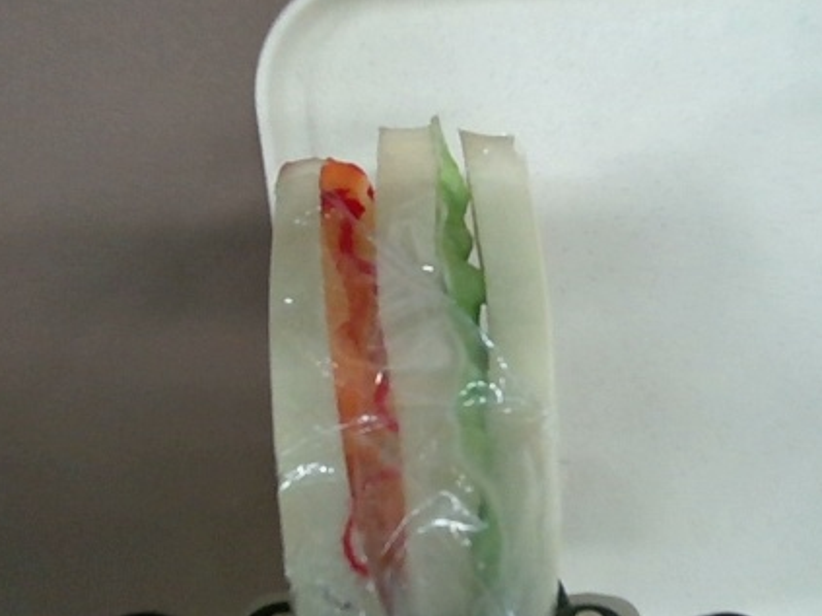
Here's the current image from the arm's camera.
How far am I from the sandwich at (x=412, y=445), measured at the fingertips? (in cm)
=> about 6.4 centimeters
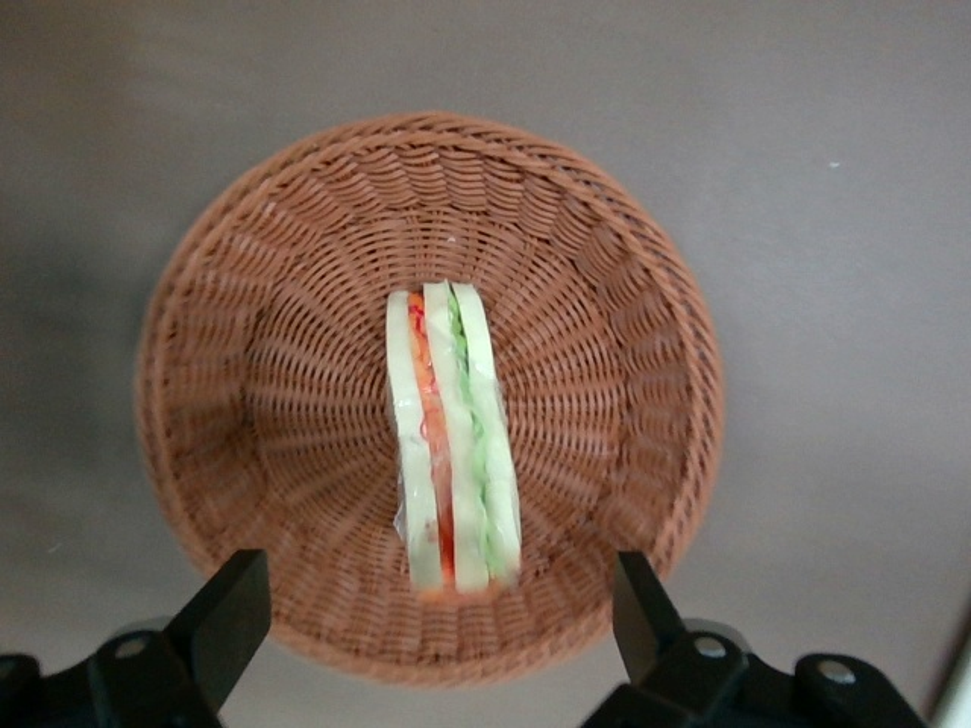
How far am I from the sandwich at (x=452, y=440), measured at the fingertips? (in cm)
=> about 9.1 centimeters
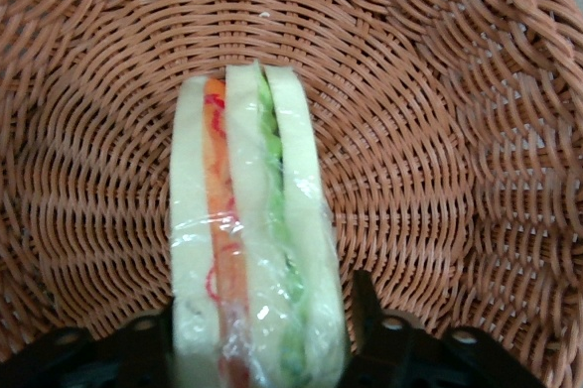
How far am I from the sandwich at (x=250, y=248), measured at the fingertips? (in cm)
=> about 6.1 centimeters
